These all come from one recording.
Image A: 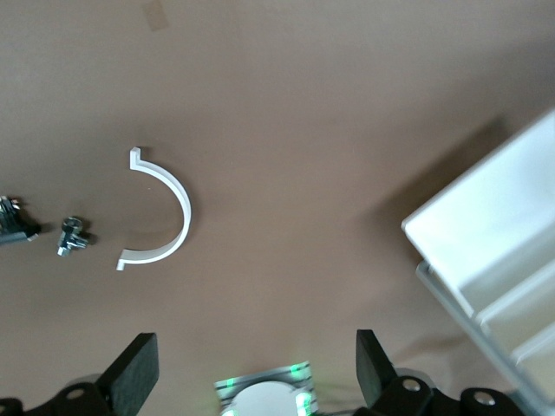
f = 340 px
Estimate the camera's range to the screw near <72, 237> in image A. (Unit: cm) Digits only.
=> 48.5
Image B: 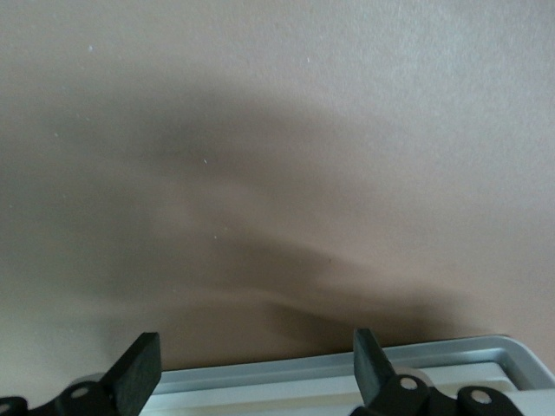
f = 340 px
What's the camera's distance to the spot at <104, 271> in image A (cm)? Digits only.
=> 53.4
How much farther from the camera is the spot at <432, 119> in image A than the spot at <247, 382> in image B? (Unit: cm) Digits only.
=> 29.3
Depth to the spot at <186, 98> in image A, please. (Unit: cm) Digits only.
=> 44.3
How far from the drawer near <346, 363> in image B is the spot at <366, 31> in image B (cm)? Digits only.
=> 18.1
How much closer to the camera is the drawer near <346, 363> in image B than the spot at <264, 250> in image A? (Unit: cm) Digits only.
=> 35.6
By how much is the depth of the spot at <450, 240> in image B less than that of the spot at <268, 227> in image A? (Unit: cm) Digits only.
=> 35.8
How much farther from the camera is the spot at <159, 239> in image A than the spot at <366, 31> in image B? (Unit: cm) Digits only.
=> 37.1
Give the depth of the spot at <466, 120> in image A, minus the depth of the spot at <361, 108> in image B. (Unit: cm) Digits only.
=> 34.1
